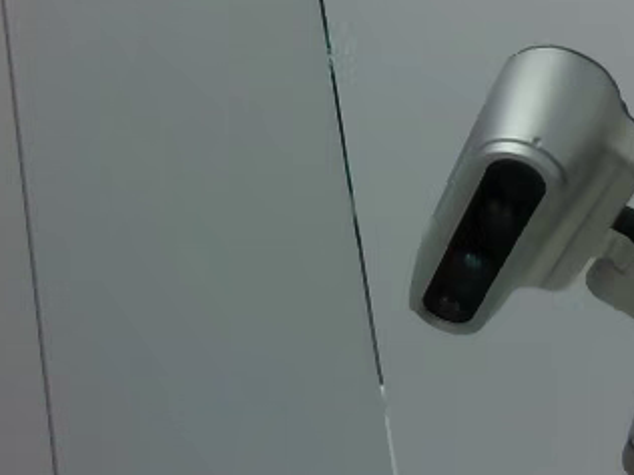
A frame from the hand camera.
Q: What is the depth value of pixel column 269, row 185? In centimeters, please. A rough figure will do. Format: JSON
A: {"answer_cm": 87}
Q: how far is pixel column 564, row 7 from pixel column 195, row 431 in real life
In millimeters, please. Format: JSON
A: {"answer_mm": 403}
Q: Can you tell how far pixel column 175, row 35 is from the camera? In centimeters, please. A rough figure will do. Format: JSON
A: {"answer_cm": 80}
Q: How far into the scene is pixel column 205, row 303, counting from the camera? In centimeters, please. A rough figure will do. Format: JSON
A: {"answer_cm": 78}
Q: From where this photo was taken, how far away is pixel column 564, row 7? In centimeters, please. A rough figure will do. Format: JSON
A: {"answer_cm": 89}
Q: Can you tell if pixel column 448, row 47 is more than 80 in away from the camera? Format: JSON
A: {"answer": false}
